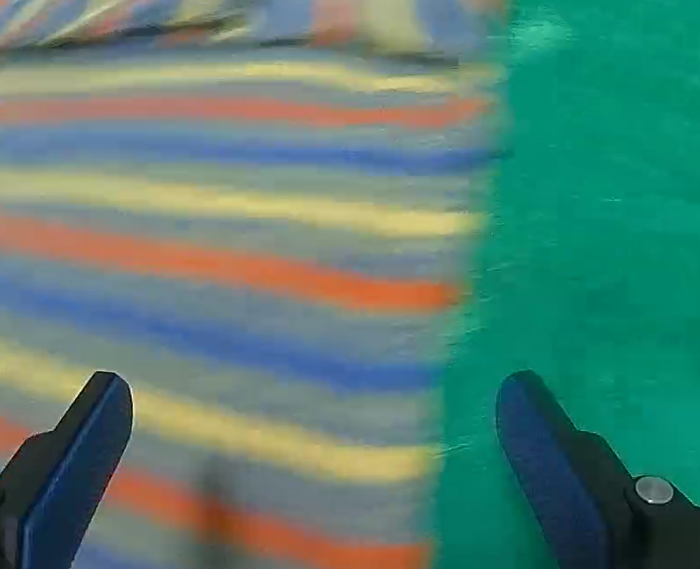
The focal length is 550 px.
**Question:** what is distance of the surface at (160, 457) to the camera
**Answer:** ~14.7 centimetres.

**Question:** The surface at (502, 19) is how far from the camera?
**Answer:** ~22.8 centimetres.

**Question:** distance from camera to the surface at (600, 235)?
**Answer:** ~16.9 centimetres.

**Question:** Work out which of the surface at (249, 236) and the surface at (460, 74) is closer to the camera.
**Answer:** The surface at (249, 236).

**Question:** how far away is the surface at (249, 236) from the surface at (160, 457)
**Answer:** ~7.8 centimetres.

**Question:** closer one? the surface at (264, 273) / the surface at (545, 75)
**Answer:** The surface at (264, 273).

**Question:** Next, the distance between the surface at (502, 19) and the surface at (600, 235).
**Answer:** ~12.4 centimetres.

